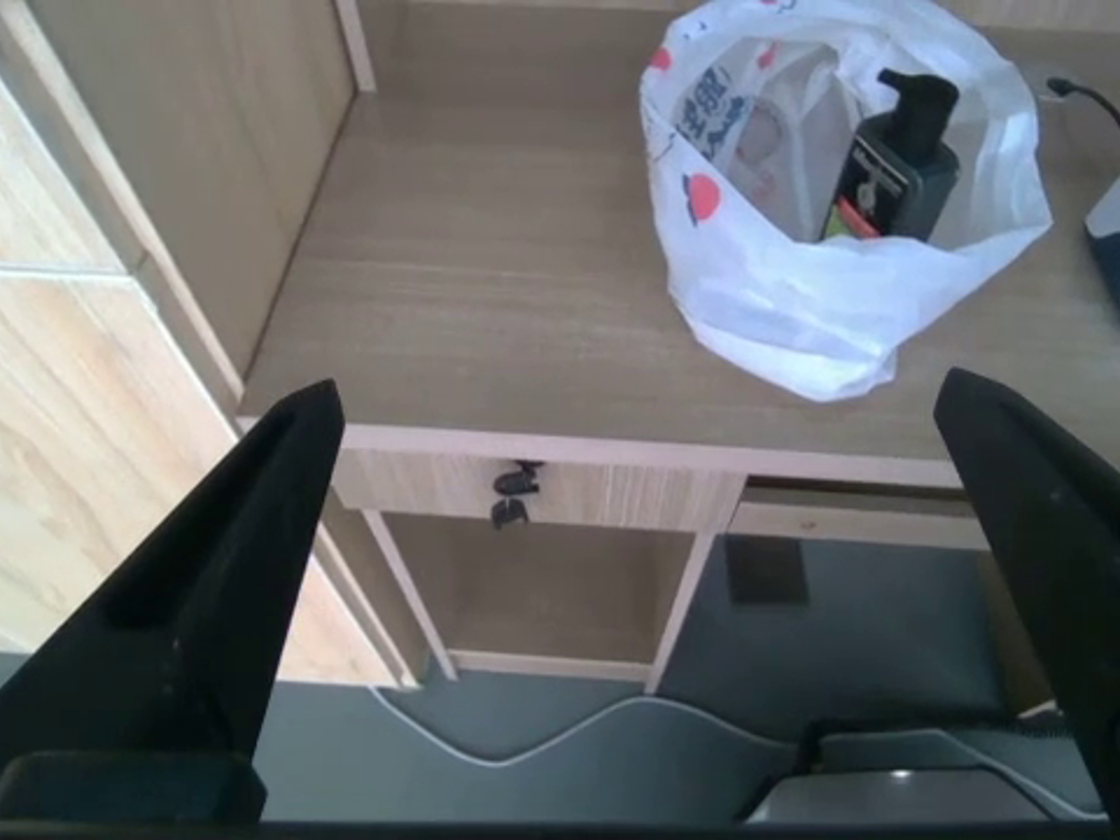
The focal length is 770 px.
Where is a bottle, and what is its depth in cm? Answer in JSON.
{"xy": [899, 176], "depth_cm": 44.7}
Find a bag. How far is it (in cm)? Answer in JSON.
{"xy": [806, 306], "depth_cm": 42.8}
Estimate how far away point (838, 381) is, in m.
0.446
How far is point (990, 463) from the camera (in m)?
0.116
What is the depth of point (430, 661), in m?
1.091
